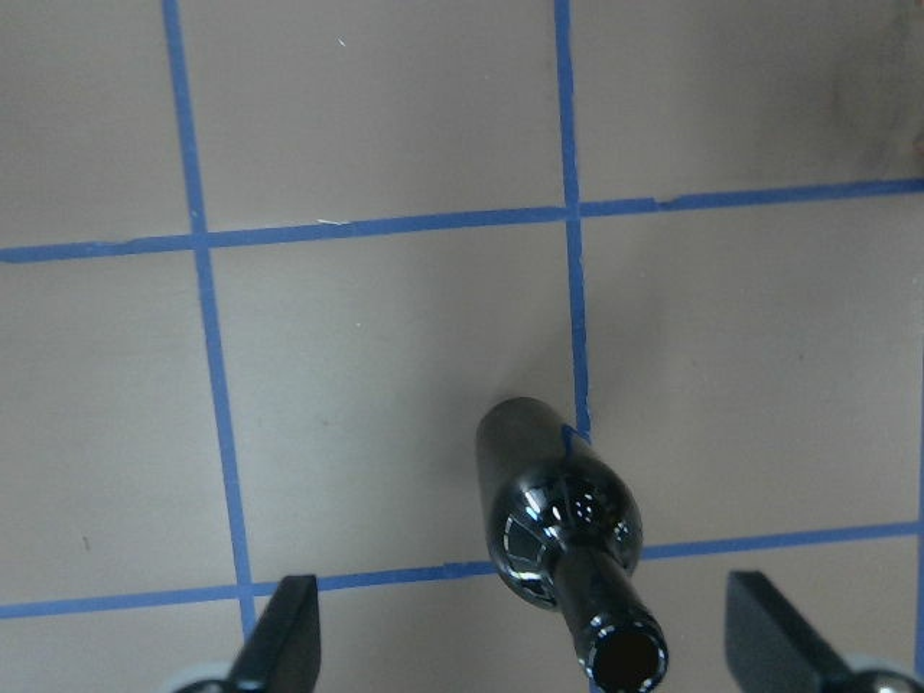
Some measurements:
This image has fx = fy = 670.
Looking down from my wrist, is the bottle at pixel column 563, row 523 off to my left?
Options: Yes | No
No
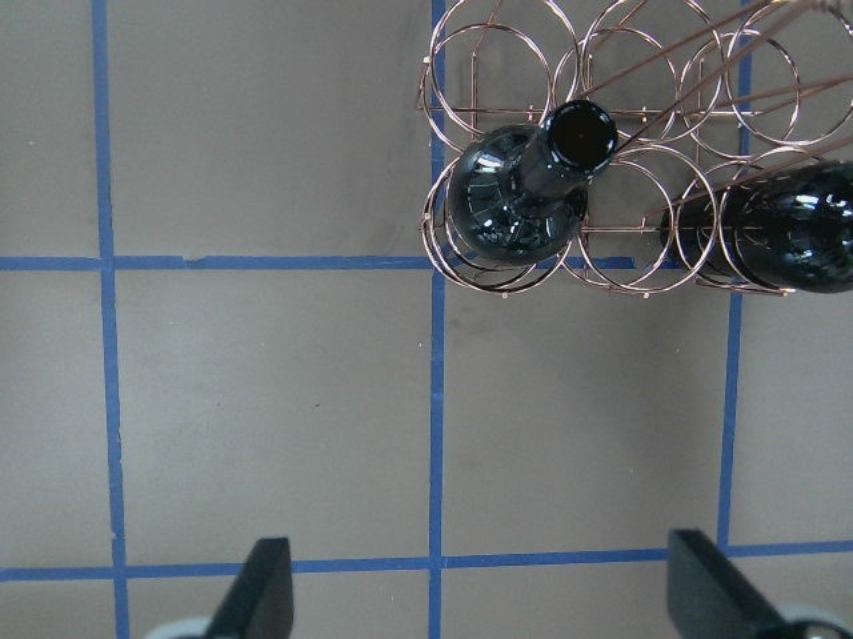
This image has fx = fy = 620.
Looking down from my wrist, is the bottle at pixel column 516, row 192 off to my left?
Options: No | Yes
No
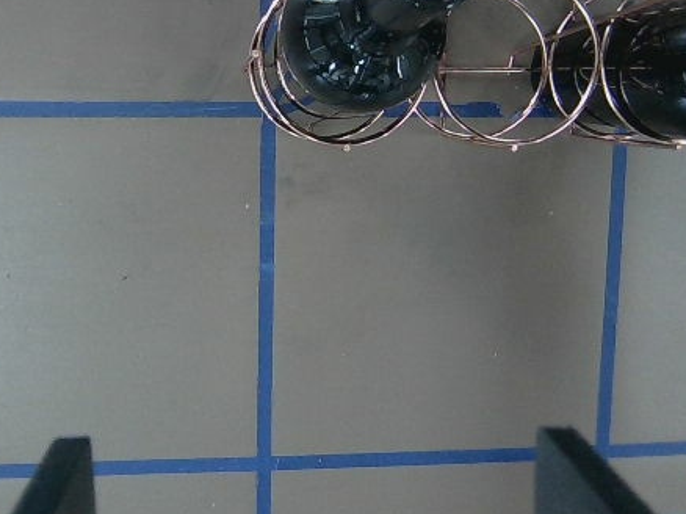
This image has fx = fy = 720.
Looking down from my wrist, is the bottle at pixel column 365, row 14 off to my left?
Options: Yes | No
No
